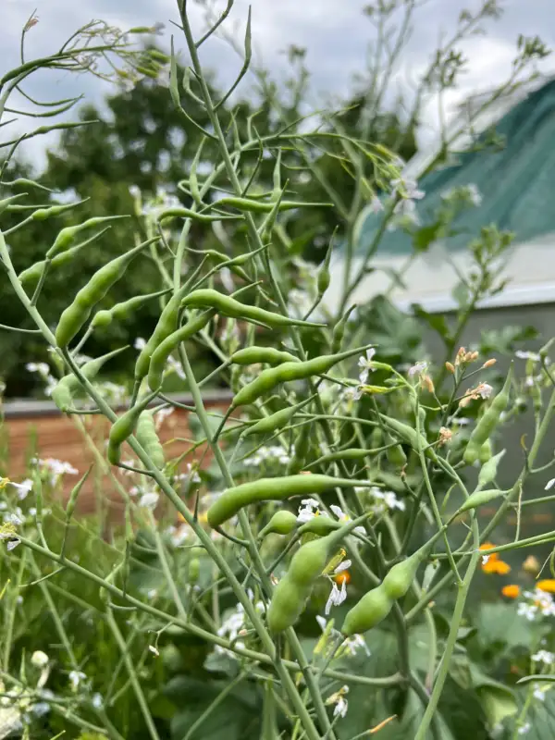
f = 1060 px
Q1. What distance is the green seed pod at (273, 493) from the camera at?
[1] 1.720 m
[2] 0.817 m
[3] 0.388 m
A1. 3

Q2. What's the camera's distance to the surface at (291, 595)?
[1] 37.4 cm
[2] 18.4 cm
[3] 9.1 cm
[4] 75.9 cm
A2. 1

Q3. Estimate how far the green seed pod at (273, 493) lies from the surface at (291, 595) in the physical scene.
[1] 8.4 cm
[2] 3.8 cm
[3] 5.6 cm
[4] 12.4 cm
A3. 2

